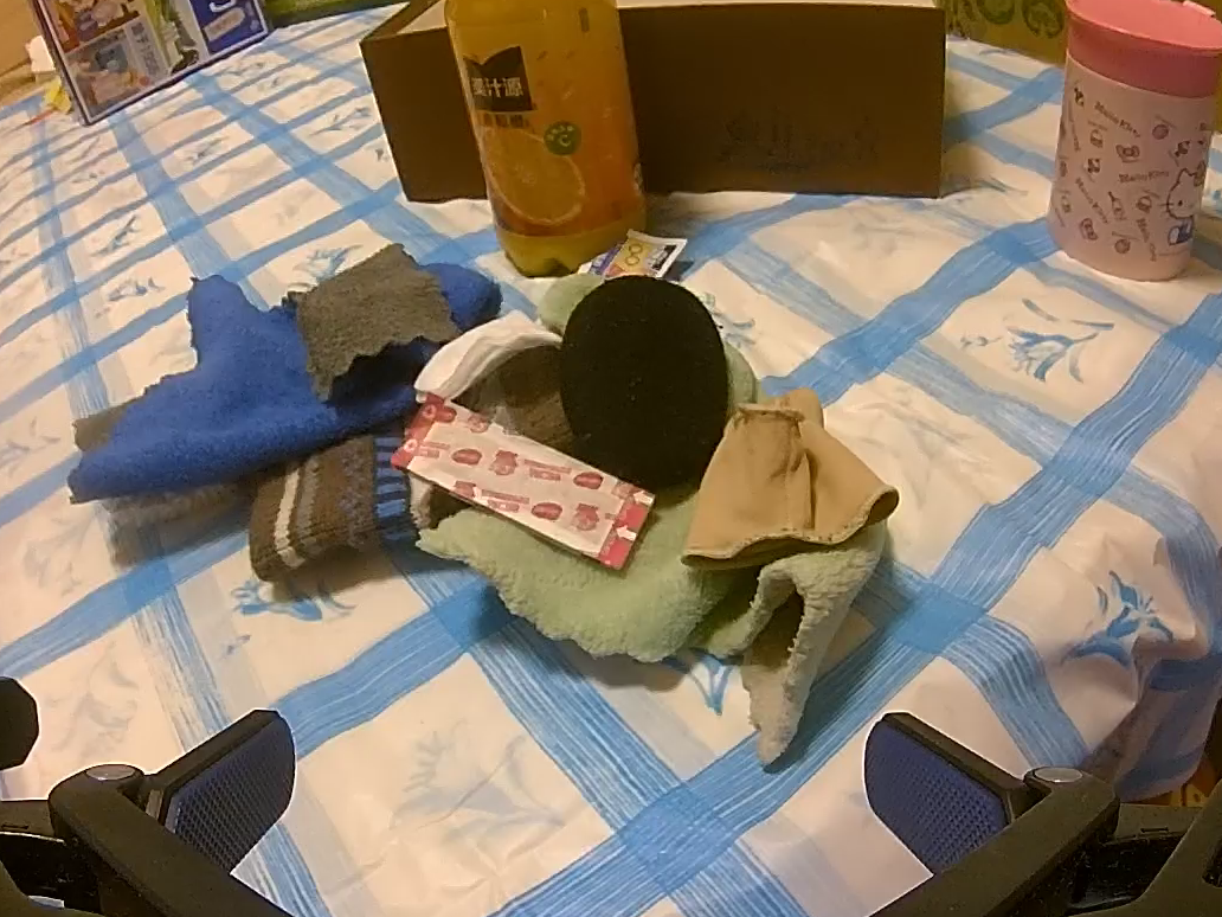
The breadth of the pink printed packet is about 3cm.
The span of the pink printed packet along its longest direction is 9cm.
The pink printed packet at (460,450) lies at a distance from the pink cup at (1144,59) of about 35cm.
The photo places the pale green fleece cloth at (774,616) at a depth of 27cm.
